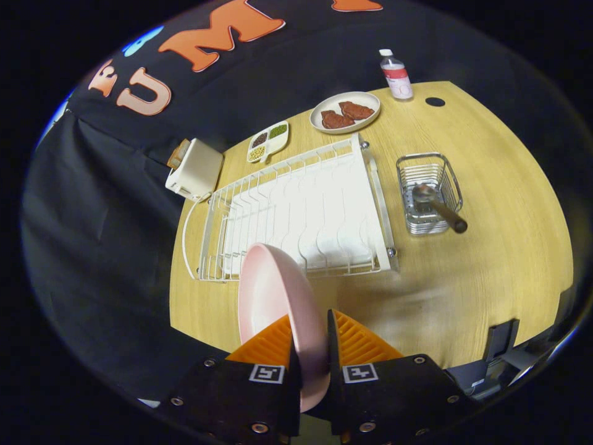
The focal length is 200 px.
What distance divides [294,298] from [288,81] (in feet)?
2.24

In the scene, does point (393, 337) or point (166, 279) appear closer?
point (393, 337)

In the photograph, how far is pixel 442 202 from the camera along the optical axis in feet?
0.80

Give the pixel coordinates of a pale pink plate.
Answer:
[272,296]

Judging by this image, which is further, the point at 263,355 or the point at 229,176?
the point at 229,176

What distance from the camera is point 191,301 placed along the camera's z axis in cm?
51.3

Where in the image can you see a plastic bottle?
(396, 75)

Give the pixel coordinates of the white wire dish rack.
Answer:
(295,213)

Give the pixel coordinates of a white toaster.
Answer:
(194, 169)

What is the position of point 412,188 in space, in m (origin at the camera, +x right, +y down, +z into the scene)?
(0.166, -0.058, 0.256)

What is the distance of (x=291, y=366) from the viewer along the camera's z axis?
0.07 m

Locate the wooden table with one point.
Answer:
[498, 247]

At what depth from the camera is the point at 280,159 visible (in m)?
0.51

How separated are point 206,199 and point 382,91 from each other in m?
0.68

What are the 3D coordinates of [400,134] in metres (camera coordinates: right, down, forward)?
(0.214, -0.217, 0.348)

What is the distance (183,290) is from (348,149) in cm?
66.2

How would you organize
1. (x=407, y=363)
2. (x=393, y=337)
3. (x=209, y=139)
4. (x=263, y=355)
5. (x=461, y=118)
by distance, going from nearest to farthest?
(x=407, y=363) < (x=263, y=355) < (x=393, y=337) < (x=461, y=118) < (x=209, y=139)

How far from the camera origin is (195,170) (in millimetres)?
559

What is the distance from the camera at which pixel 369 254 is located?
0.30 meters

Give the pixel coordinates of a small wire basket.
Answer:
(430, 192)

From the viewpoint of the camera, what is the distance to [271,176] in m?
0.49

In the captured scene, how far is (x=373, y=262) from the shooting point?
279mm

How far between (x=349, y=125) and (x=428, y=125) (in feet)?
0.60
